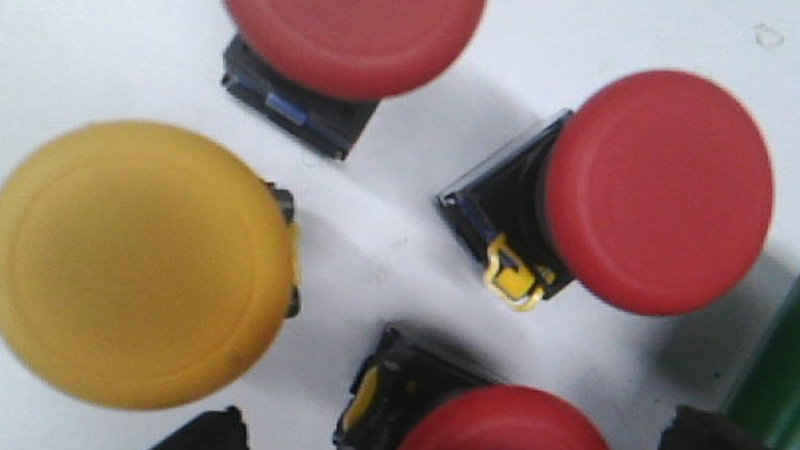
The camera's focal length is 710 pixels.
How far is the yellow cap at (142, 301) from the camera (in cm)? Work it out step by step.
Real span: about 3.7 cm
Endpoints: (142, 123), (142, 407)
Apparent span = 407 - 123 = 284 px
Depth = focal length * real span / apparent span = 710 * 3.7 / 284 = 9.2 cm
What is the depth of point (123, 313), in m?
0.094
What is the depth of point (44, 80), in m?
0.156
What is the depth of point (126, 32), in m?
0.160
